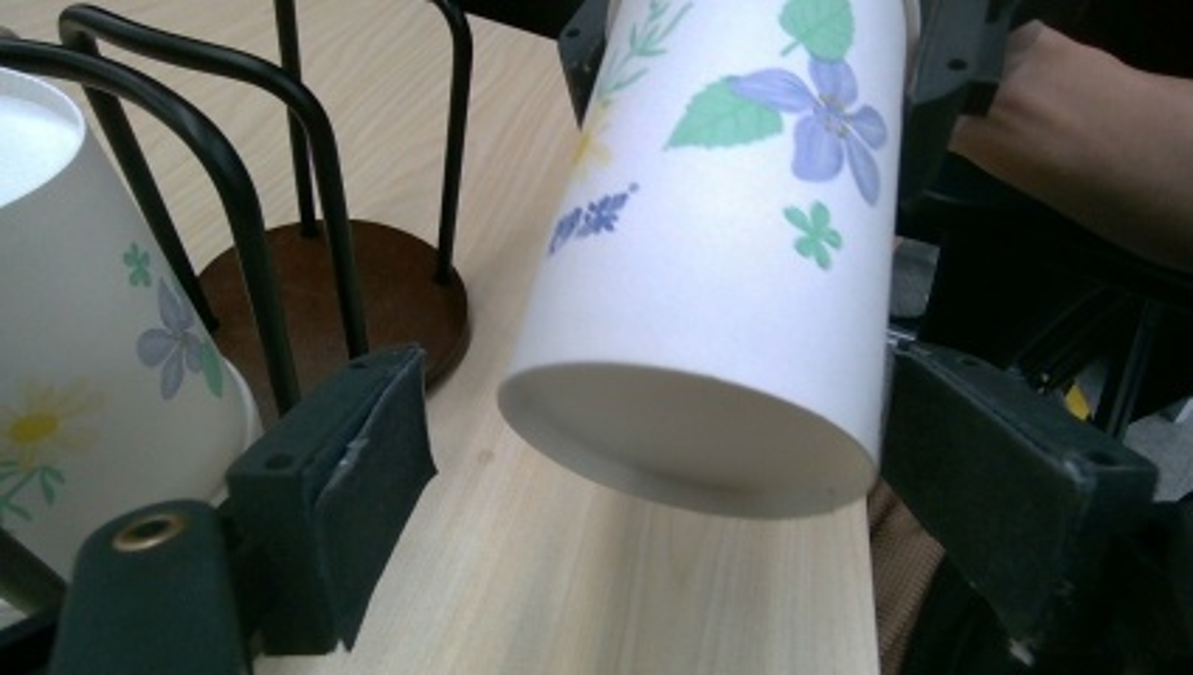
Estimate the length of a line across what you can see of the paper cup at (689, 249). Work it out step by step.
Actual span ~ 4.6 cm
Endpoints: (548, 240), (891, 263)
Span in pixels = sqrt((891 - 548)**2 + (263 - 240)**2) = 344 px
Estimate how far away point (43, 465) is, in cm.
10.3
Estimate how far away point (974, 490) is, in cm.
7.4
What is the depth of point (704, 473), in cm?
9.5
